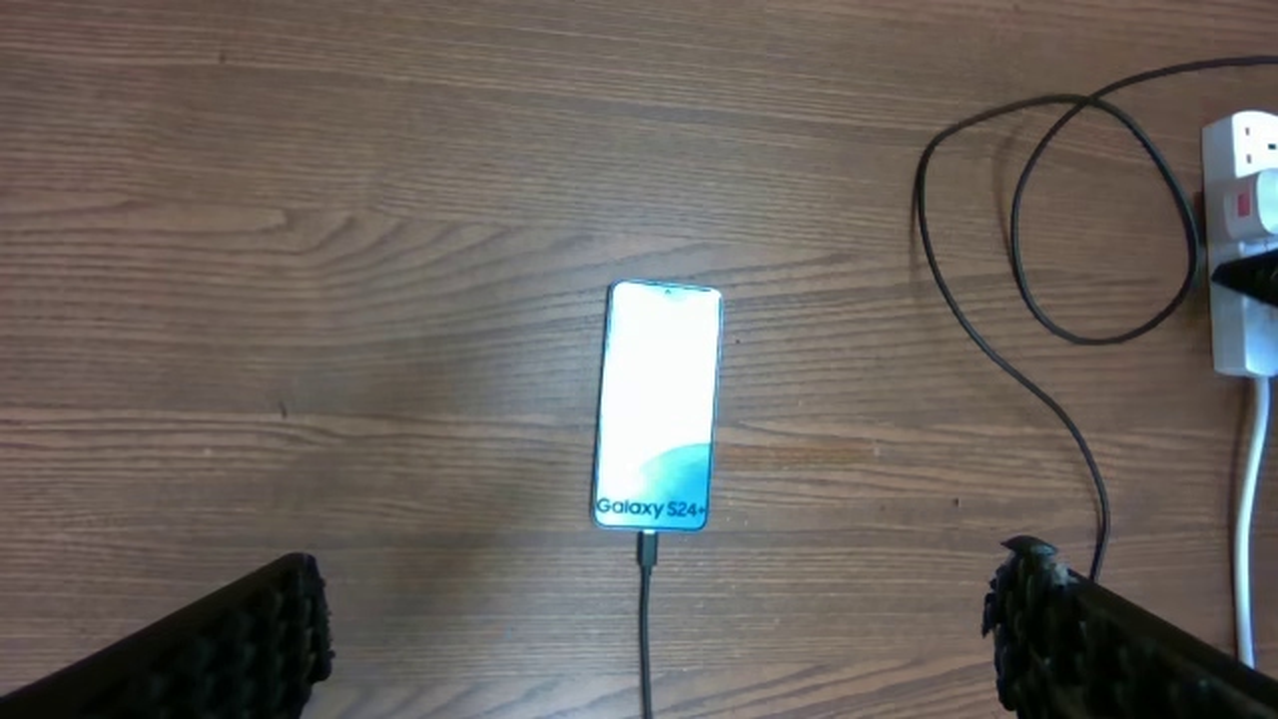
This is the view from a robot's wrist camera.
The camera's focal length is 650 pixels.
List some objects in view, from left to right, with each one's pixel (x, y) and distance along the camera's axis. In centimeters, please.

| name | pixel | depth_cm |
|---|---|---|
| black cable | [647, 540] | 41.5 |
| smartphone | [661, 354] | 42.0 |
| white power strip | [1239, 146] | 50.3 |

